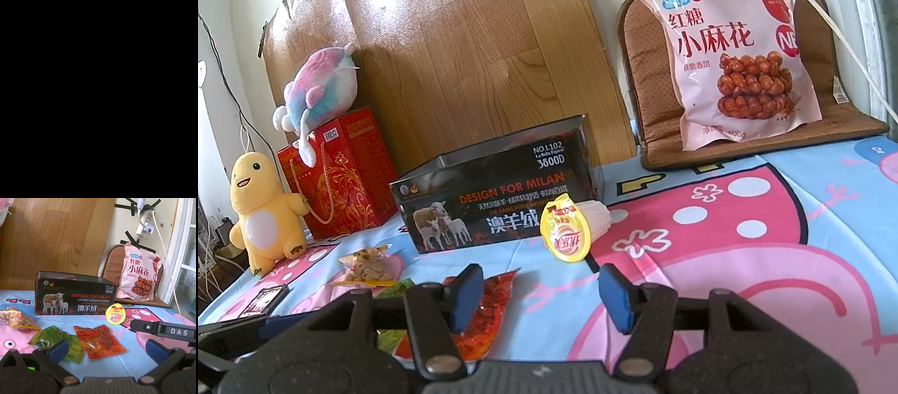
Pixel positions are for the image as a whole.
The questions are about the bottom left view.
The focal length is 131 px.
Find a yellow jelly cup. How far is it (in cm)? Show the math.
Position in the image: (116, 315)
Opposite edges: (110, 305), (121, 323)
Apparent size = √((121 − 110)² + (323 − 305)²) = 21 px
Physical size ≈ 4.8 cm
Depth = focal length × physical size / apparent size = 131 × 4.8 / 21 = 29.9 cm
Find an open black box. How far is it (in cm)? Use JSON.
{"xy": [74, 294], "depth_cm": 27.9}
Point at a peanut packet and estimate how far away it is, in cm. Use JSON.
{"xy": [16, 320], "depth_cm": 17.5}
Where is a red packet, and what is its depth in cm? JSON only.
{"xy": [100, 341], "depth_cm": 21.8}
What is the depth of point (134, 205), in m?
0.449
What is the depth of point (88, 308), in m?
0.310
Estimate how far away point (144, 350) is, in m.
0.234
